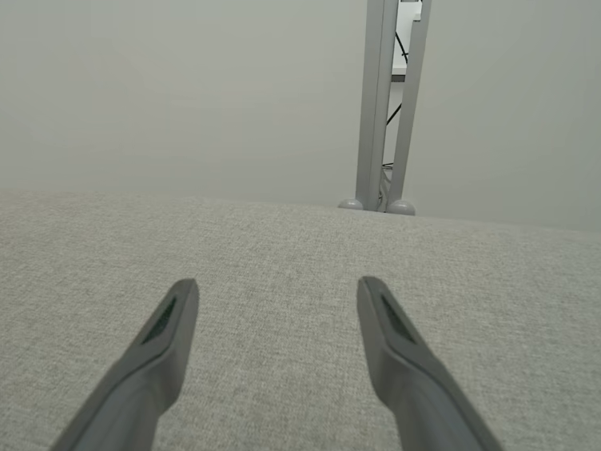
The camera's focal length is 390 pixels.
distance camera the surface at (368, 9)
19.0 inches

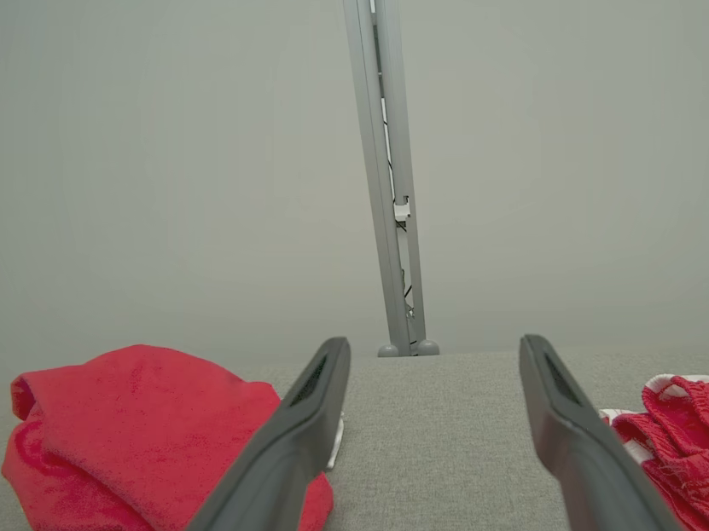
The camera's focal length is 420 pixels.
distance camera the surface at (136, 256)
31.7 inches

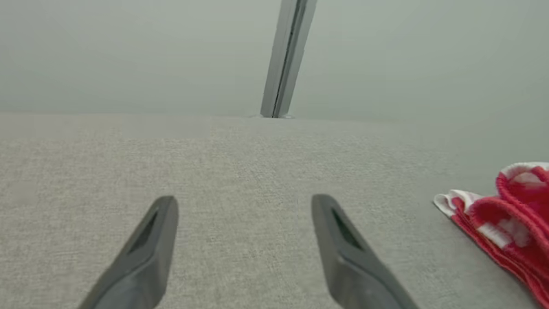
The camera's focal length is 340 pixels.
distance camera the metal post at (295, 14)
25.3 inches

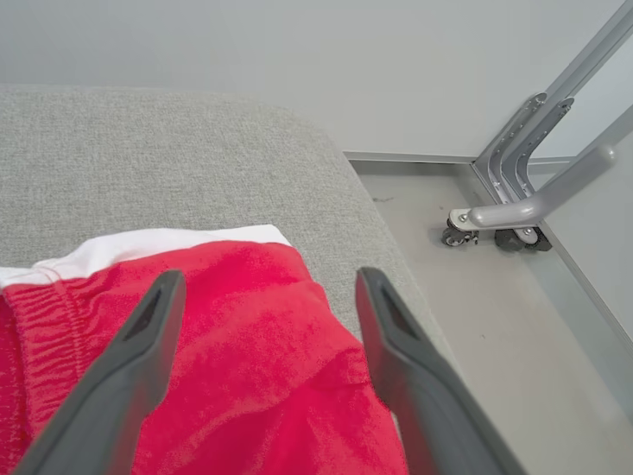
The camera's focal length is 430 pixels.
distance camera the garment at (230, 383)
5.6 inches

